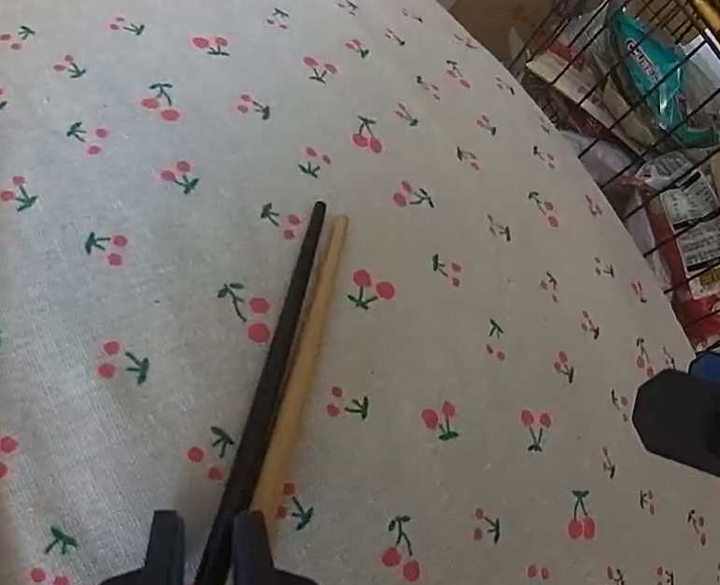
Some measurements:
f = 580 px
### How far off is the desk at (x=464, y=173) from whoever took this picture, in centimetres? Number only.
22.8

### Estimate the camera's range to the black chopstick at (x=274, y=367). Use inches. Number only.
5.8

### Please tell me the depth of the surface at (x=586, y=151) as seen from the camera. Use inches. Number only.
16.7

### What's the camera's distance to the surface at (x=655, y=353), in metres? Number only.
0.244

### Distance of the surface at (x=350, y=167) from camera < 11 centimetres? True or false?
False

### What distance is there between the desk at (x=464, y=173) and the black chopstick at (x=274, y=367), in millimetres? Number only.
125

